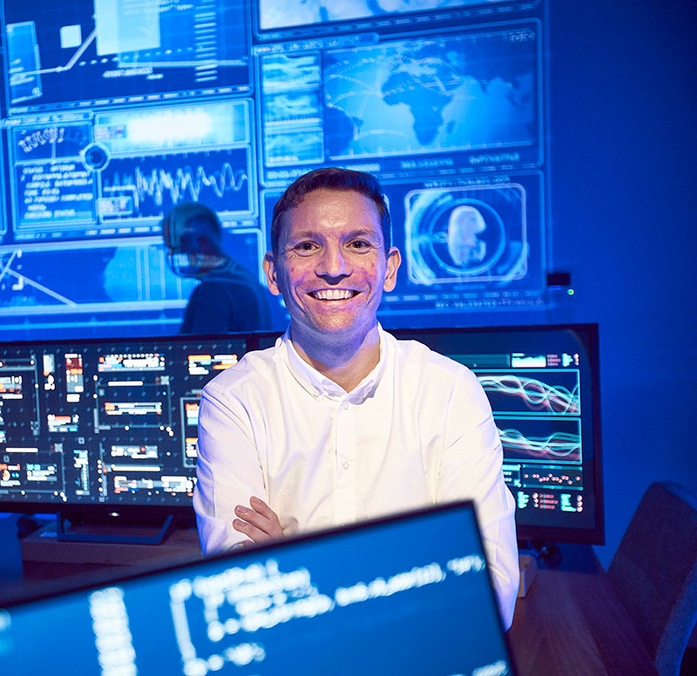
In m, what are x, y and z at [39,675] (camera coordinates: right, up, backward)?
(-0.19, -0.20, -0.36)

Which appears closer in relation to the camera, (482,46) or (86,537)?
(86,537)

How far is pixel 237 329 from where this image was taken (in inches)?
97.4

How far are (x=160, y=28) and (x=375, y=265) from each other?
1987 millimetres

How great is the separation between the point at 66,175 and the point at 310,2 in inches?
50.6

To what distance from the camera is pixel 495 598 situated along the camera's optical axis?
0.44 metres

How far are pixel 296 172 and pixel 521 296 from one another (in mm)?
1031

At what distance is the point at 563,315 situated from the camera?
7.52 ft

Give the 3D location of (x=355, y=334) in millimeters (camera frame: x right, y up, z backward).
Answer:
(14, 6, -1161)

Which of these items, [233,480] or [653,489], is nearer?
[233,480]

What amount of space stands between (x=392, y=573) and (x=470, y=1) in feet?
7.74

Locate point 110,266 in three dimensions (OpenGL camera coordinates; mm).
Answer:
(-1047, 316, -2650)

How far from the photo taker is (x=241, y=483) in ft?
3.64

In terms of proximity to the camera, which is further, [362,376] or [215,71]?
[215,71]

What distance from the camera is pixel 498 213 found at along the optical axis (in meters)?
2.32

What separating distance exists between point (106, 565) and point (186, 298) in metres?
1.36

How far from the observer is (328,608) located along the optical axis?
1.32ft

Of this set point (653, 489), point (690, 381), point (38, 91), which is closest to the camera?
point (653, 489)

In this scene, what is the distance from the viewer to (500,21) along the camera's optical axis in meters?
2.24

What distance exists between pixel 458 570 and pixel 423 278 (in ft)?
6.65

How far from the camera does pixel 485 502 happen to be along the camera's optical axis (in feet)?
3.56

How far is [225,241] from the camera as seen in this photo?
2561 mm

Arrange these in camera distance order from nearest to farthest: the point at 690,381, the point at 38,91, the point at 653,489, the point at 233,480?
the point at 233,480
the point at 653,489
the point at 690,381
the point at 38,91
